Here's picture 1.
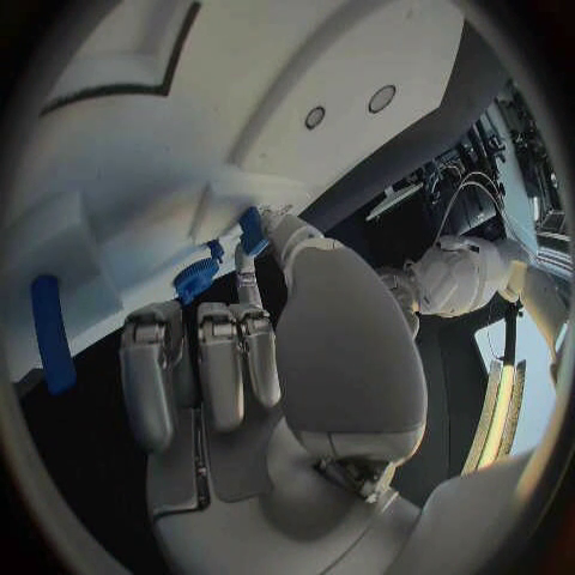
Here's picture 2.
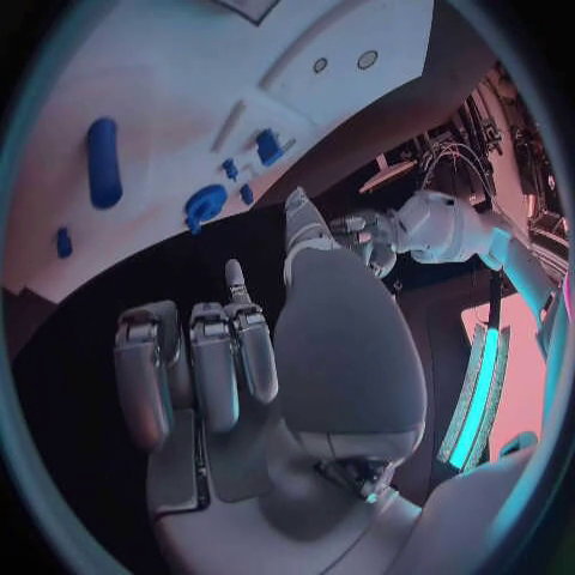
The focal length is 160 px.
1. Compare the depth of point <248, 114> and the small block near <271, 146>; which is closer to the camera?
point <248, 114>
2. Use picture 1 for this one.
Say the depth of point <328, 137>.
roughly 8.7 cm
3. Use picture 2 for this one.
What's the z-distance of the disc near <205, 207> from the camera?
roughly 18.9 cm
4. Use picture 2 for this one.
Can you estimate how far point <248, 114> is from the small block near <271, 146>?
roughly 3.3 cm
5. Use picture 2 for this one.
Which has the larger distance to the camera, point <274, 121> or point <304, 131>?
point <304, 131>
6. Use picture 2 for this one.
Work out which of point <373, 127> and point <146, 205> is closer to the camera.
point <146, 205>
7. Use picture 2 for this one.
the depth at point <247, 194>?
roughly 23.3 cm
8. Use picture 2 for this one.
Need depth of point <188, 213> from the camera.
roughly 18.1 cm
